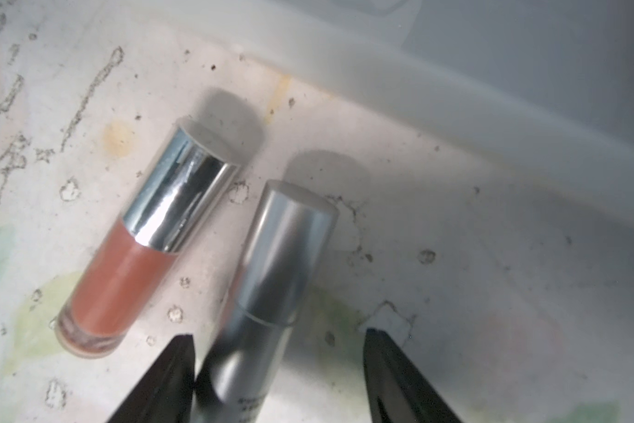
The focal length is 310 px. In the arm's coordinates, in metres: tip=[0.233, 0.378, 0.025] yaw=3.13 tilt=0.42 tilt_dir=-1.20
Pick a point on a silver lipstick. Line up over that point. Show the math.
Silver lipstick: pixel (275, 256)
Spot straight below the gripper: (273, 346)
Gap right in the image: about 0.002 m
Gap up in the image: about 0.029 m
Image right, in the arm's axes = (cos(yaw), sin(yaw)) = (cos(3.13), sin(3.13)) = (-1.000, 0.012)
Image up, in the arm's axes = (-sin(yaw), cos(yaw)) = (-0.012, -1.000)
Move = gap right * image right + gap up * image up = 0.002 * (-1.000, 0.012) + 0.029 * (-0.012, -1.000) = (-0.002, -0.029) m
Target = tip + move = (0.233, 0.378) + (-0.002, -0.029) = (0.231, 0.349) m
Distance to move = sqrt((-0.002)^2 + (-0.029)^2) = 0.029 m
Lined up before the move (within 0.02 m)? 0.029 >= 0.02, so no
